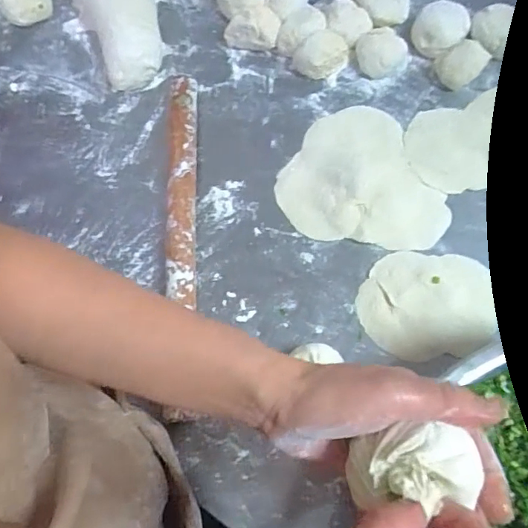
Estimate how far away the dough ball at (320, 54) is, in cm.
60.5
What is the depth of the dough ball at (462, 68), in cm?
58.9
